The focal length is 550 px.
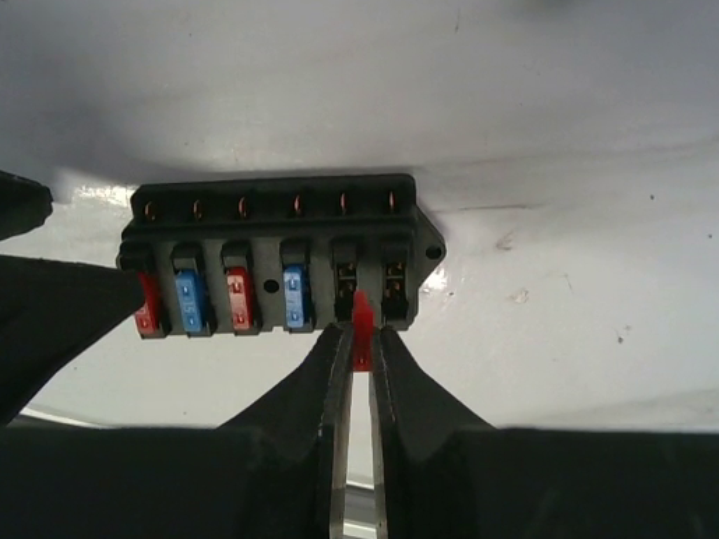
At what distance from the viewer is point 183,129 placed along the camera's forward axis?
0.178m

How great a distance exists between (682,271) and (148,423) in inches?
8.91

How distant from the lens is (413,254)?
0.171 m

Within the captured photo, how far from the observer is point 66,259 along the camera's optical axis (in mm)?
201

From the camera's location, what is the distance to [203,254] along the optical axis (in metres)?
0.168

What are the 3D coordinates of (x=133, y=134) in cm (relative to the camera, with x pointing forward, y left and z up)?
(17.9, 7.4, 4.4)

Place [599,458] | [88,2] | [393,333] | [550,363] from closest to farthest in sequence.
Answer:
1. [599,458]
2. [393,333]
3. [88,2]
4. [550,363]

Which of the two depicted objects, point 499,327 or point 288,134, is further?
point 499,327

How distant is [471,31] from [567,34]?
0.029m

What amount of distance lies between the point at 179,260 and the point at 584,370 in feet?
0.539

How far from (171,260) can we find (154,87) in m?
0.055

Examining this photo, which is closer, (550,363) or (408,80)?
(408,80)

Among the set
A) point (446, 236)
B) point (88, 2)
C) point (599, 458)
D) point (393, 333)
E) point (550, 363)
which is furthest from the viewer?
point (550, 363)

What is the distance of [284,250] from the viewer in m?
0.164

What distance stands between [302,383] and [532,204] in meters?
0.123

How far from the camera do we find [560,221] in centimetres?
19.2

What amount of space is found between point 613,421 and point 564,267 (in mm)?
84

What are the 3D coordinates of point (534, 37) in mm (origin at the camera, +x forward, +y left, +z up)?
(164, -53, 70)

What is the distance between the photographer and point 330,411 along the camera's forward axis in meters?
0.089

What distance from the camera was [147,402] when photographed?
0.767ft

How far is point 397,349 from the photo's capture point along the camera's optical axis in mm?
119

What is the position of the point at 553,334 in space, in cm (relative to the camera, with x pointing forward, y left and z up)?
(21.5, -7.7, -2.6)

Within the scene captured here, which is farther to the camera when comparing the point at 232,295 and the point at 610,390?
the point at 610,390
